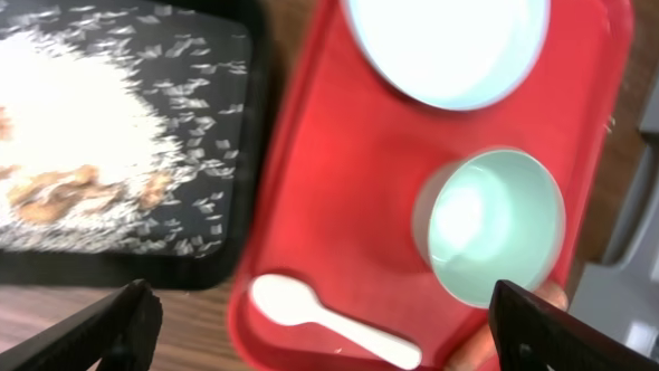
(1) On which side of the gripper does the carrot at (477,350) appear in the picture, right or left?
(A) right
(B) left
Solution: (A) right
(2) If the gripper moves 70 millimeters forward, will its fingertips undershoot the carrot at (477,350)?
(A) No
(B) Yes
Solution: (B) Yes
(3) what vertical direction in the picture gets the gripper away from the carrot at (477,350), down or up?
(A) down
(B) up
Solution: (B) up
